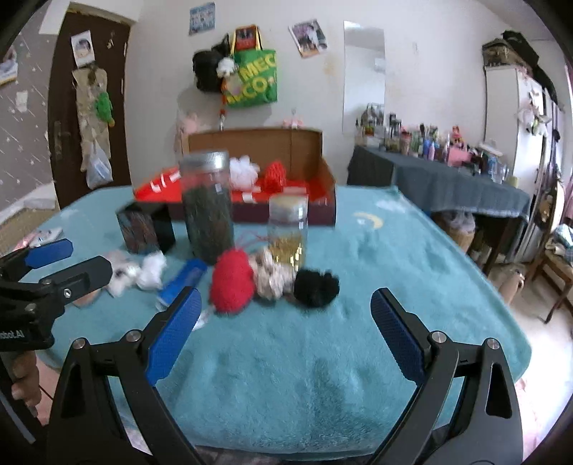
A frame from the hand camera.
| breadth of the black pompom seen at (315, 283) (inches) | 1.6 |
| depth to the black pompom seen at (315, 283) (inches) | 7.2 |
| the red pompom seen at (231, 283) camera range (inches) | 7.3 |
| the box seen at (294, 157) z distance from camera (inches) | 21.3 |
